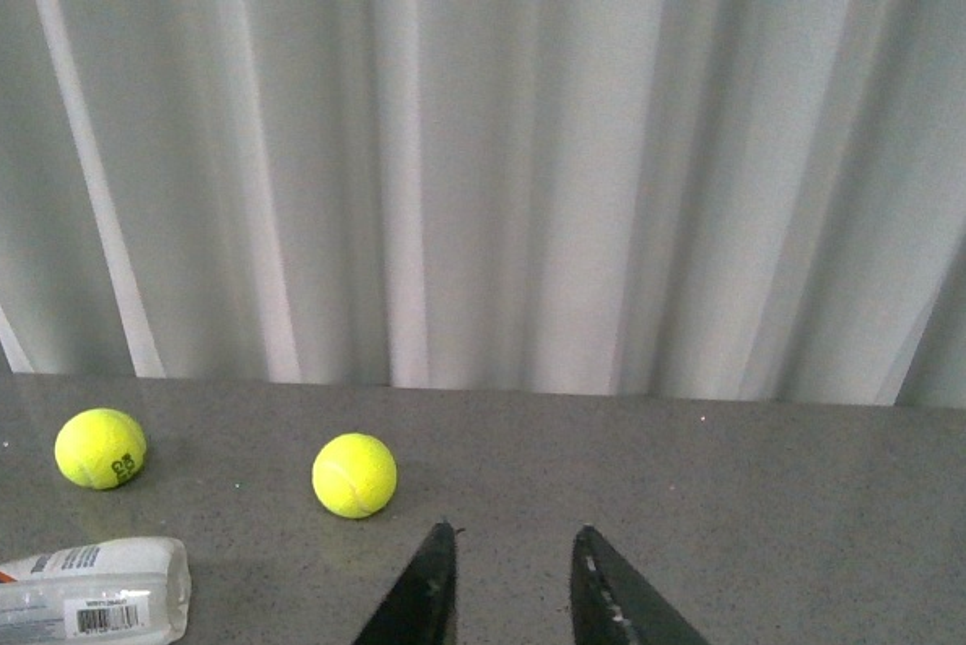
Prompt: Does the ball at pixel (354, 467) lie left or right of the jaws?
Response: Going by the photo, left.

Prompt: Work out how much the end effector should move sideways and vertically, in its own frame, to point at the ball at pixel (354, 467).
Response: Shift 8.0 cm to the left and 22.3 cm down.

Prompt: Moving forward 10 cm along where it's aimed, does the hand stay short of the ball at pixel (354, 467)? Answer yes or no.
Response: Yes

